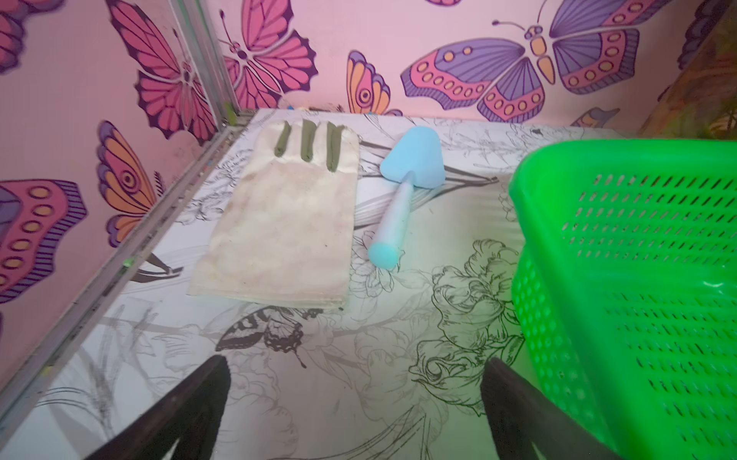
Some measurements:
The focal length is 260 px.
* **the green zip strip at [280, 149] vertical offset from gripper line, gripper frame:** up 2.3 cm
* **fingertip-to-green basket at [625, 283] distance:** 24.8 cm
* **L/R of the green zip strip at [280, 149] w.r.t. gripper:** left
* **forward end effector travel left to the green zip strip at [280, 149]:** 25.7 cm
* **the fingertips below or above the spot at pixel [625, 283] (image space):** below
